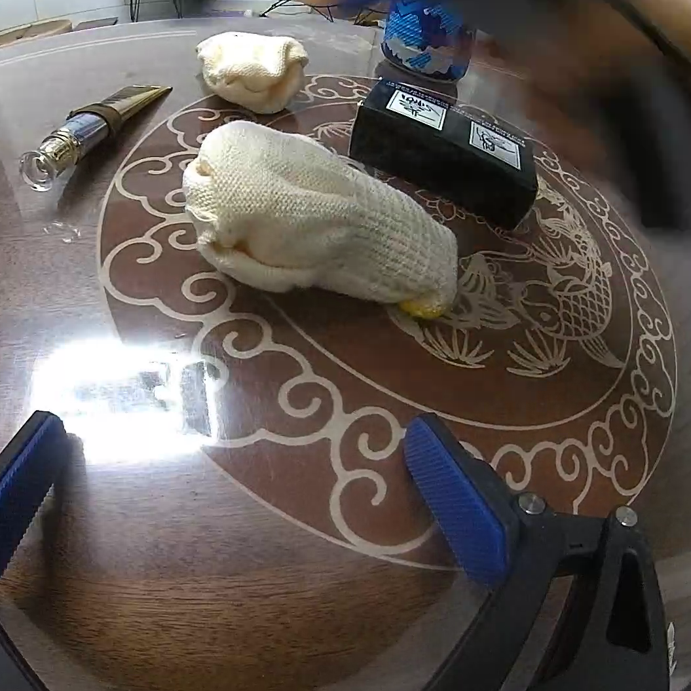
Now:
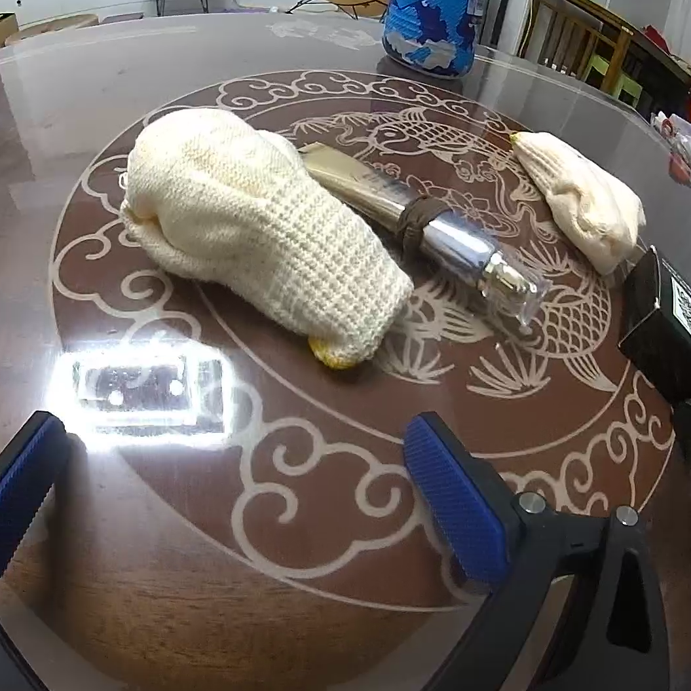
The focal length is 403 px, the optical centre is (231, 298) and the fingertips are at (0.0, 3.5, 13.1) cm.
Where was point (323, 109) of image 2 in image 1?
[340, 114]
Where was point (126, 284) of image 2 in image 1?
[187, 287]
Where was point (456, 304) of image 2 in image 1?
[488, 296]
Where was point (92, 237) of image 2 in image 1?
[139, 240]
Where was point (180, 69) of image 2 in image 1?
[186, 72]
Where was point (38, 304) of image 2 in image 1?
[92, 311]
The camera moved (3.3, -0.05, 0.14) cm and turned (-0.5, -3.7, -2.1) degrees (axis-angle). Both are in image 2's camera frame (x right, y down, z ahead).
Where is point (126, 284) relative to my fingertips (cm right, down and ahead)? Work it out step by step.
In image 1: (187, 287)
Lens distortion: small
Corrected for the turn = (187, 287) rotated by (0.5, 3.7, 2.1) degrees = (214, 282)
Parallax in x = 214 − 126 = 88 px
Pixels from centre = 214 − 231 = -17 px
Depth = (focal length × move right − pixels from centre × move ahead) ÷ parallax = (403 × 3.3 − (-17) × 0.14) ÷ 88 = (1329.9 − (-2.38)) ÷ 88 = 1332.28 ÷ 88 = 15.1 cm
Right of the camera = (x − centre x) × depth ÷ focal length = (126 − 231) × 15.1 ÷ 403 = -3.9 cm
Down from the camera = (y − centre y) × depth ÷ focal length = (284 − 298) × 15.1 ÷ 403 = -0.5 cm
From the fingertips = (right, down, depth) − fingertips = (-3.9, -0.5, 15.1) − (0.0, 3.5, 13.1) = (-3.9, -4.0, 2.0) cm
Between the fingers? no
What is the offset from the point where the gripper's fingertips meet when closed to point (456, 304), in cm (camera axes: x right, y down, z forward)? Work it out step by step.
In image 1: (488, 296)
Lens distortion: too large to triangulate
Estimated depth ≈ 14.4 cm
Right of the camera ≈ 9.1 cm
Down from the camera ≈ 0.2 cm
From the fingertips = (right, down, depth) − fingertips = (9.1, 0.2, 14.4) − (0.0, 3.5, 13.1) = (9.1, -3.3, 1.3) cm
Between the fingers? no
